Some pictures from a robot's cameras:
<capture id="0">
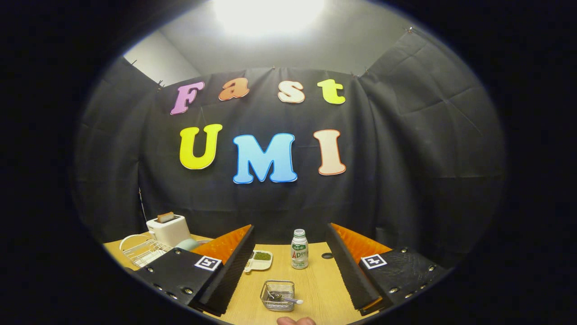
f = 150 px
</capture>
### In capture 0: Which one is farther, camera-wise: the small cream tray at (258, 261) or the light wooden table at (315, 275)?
the small cream tray

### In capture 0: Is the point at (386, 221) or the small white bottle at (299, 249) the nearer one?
the small white bottle at (299, 249)

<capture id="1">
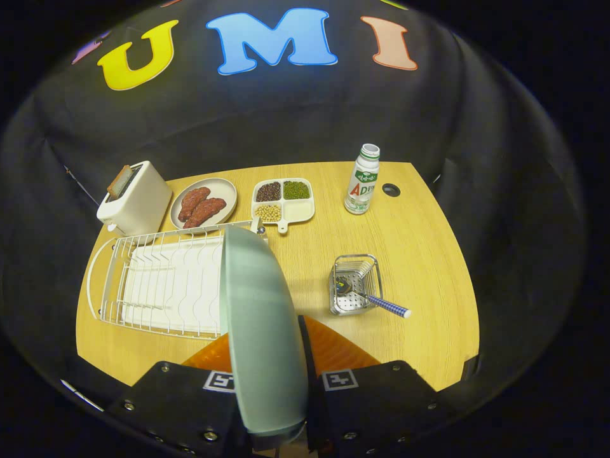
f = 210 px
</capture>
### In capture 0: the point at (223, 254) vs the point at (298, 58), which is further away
the point at (298, 58)

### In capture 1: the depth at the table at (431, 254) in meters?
0.434 m

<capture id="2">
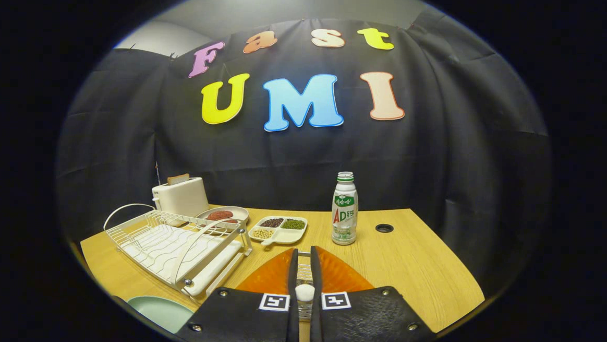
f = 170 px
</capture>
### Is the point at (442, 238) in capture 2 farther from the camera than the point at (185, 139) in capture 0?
no

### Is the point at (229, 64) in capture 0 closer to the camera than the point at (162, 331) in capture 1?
no

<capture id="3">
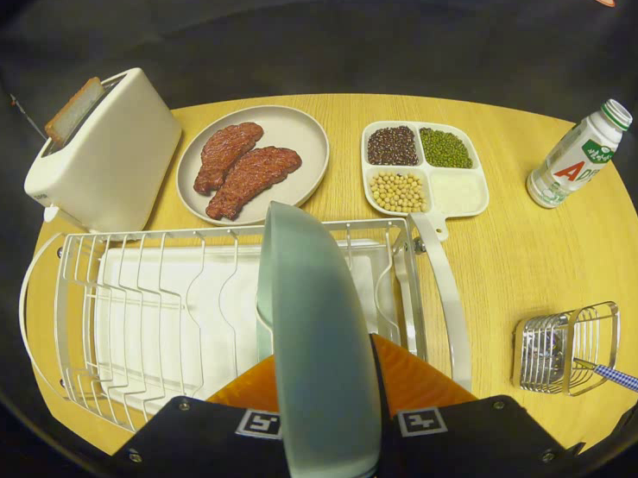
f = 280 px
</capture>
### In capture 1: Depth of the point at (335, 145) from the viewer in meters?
0.688 m

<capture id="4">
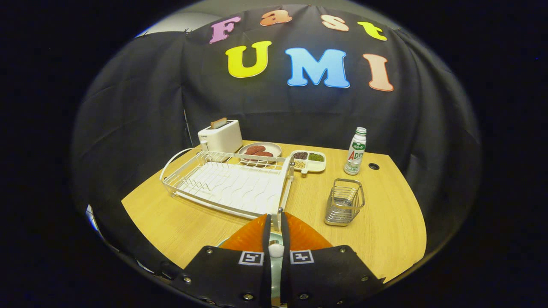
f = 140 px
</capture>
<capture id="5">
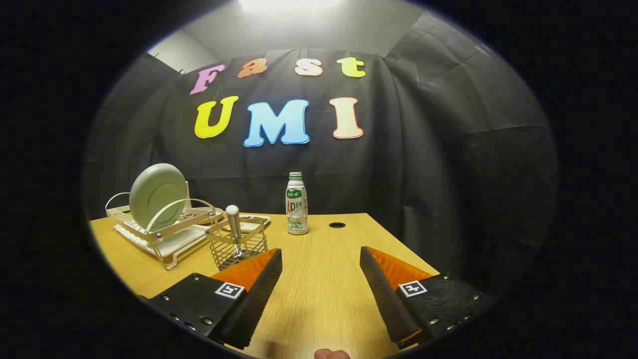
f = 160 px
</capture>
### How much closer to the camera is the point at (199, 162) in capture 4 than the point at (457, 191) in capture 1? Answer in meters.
0.109 m

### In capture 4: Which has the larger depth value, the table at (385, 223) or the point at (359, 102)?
the point at (359, 102)

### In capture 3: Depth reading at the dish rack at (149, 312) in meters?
0.276 m

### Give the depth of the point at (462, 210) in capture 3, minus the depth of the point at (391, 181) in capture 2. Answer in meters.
-0.368 m

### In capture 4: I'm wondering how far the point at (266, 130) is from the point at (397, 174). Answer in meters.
0.766 m

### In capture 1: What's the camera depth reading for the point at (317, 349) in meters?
0.091 m

